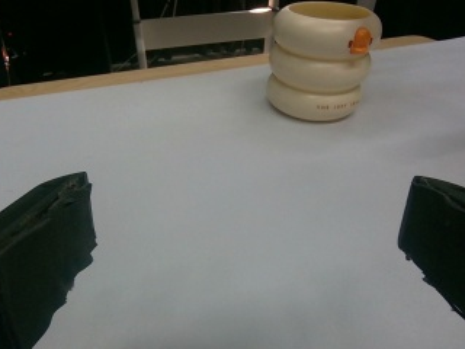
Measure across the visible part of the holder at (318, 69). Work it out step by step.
Real size ≈ 9.9 cm
Edge pixels: (269, 55), (370, 67)
Size in the image = √((370 − 269)² + (67 − 55)²) = 102 px
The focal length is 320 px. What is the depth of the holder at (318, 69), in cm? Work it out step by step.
Distance = focal length × real size ÷ size in the image = 320 × 9.9 ÷ 102 = 31.1 cm
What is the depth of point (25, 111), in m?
0.35
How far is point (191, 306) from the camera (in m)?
0.18
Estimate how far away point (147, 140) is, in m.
0.31
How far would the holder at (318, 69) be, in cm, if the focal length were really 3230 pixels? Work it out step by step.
Distance = focal length × real size ÷ size in the image = 3230 × 9.9 ÷ 102 = 313.5 cm
